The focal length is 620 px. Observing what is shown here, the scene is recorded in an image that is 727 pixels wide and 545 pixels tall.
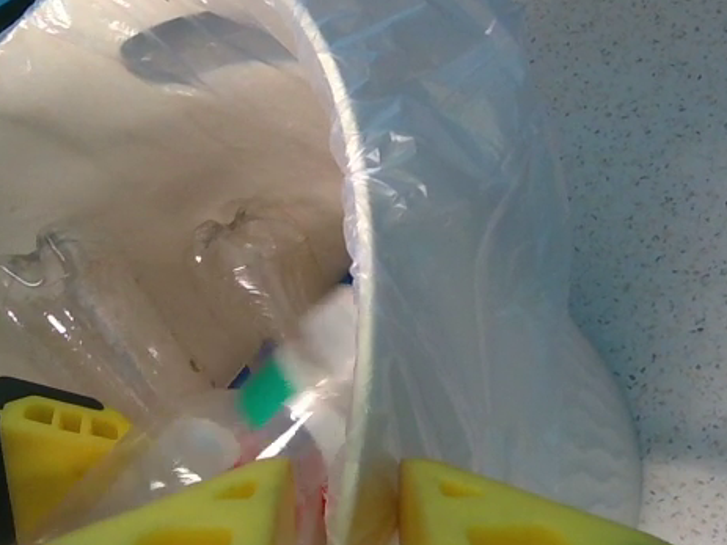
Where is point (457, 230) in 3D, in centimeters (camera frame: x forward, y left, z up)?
(12.0, -1.8, 0.8)

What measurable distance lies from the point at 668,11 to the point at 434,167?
14.46 inches

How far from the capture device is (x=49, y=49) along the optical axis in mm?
220

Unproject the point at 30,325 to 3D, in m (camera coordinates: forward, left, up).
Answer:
(0.268, 0.149, -0.024)

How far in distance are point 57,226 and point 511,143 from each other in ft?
0.701

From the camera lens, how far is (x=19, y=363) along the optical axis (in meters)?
0.272

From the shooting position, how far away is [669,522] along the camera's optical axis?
31.8cm

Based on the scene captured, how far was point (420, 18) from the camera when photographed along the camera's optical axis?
0.139m

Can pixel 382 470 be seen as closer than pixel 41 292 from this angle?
Yes

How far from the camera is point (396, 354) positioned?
9.4cm

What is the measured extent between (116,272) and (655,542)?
26.2 cm

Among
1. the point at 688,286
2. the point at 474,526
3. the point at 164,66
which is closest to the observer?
the point at 474,526

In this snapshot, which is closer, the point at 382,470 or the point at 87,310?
the point at 382,470

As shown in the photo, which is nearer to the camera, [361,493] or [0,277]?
[361,493]

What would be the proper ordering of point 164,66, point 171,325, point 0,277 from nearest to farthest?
point 164,66
point 0,277
point 171,325

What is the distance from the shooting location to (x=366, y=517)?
3.39 inches

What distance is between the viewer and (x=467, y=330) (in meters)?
0.121

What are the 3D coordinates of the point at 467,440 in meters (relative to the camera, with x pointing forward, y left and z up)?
(0.120, -0.020, -0.032)

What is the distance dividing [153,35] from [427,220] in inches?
5.94

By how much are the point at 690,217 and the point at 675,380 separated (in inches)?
3.67

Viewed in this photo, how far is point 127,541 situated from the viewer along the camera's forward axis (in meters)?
0.066

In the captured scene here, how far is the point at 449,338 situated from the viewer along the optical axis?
11.4cm

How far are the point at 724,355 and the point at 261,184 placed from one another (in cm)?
25.3
